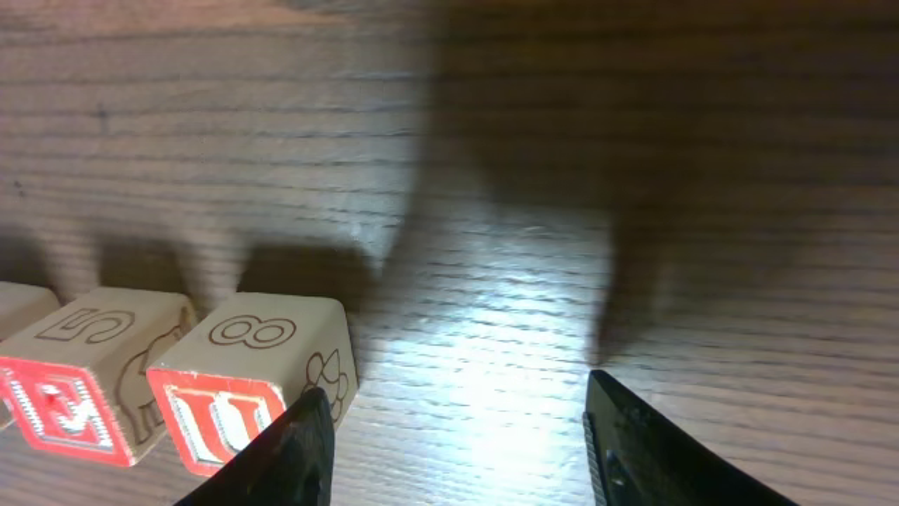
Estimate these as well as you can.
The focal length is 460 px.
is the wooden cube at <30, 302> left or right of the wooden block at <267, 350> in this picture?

left

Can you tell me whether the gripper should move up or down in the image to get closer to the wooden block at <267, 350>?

up

